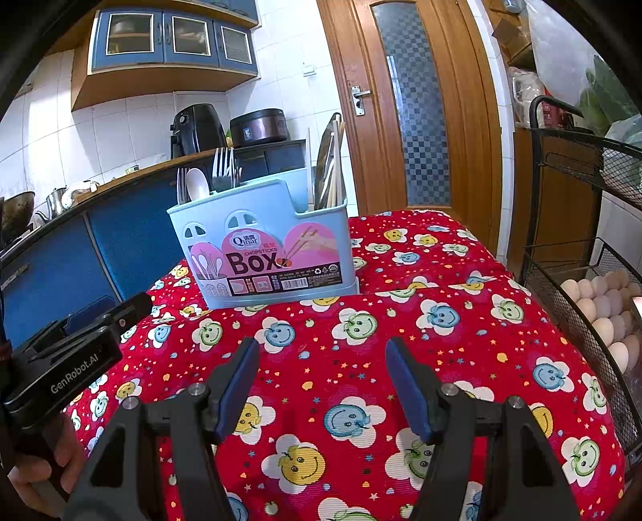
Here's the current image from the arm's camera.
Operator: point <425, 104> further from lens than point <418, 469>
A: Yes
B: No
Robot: A
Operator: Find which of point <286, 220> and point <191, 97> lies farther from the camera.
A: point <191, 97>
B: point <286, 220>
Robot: A
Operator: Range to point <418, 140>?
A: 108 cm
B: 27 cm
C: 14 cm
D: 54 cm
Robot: A
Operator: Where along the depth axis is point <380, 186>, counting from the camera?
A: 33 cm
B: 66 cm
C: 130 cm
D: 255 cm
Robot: C
